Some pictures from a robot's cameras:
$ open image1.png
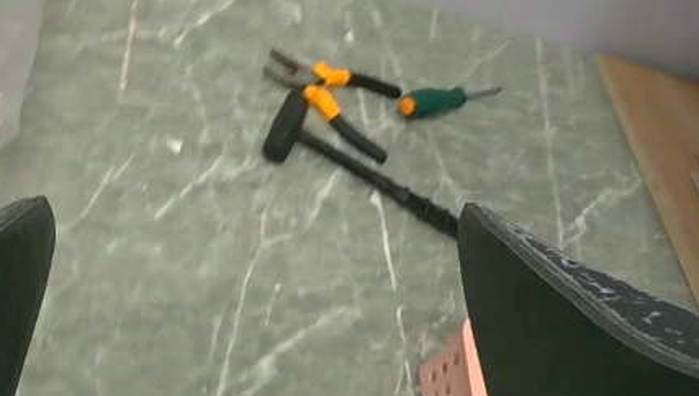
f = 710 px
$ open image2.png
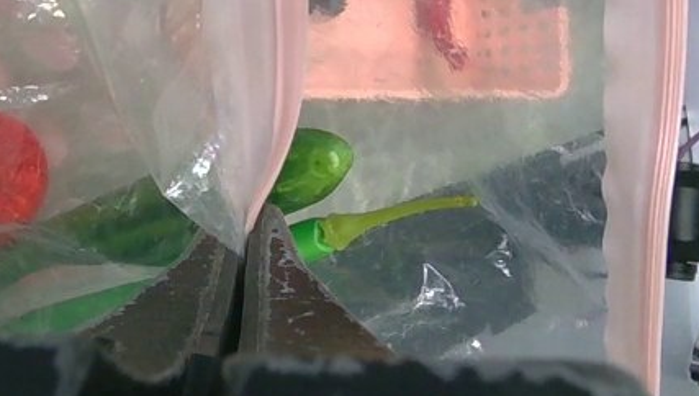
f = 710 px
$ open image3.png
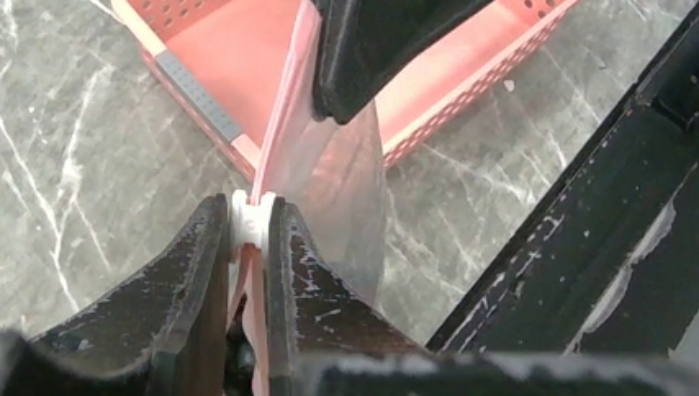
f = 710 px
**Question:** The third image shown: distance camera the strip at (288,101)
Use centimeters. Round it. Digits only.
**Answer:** 16

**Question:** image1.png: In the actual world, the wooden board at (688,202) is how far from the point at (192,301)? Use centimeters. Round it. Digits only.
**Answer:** 59

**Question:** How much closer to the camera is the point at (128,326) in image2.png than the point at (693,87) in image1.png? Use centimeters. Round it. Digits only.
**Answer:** 90

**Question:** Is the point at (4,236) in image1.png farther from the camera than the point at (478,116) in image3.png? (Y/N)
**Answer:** N

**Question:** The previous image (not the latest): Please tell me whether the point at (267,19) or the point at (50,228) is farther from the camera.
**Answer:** point at (50,228)

